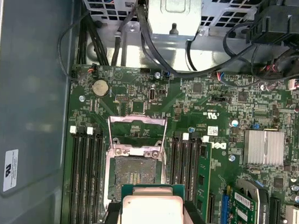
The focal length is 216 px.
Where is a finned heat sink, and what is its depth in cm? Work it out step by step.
Pixel: (262, 146)
Edge pixels: (244, 147), (283, 149)
Size in pixels = √((283 − 244)² + (149 − 147)²) = 39 px
True size ≈ 4.6 cm
Distance from the camera = focal length × true size ÷ size in pixels = 216 × 4.6 ÷ 39 = 25.5 cm
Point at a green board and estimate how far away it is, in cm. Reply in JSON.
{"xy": [222, 100], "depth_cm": 26.6}
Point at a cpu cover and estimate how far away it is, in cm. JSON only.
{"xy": [137, 151], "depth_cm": 26.7}
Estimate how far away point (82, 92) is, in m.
0.28
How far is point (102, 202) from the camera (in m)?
0.27
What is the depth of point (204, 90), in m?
0.27
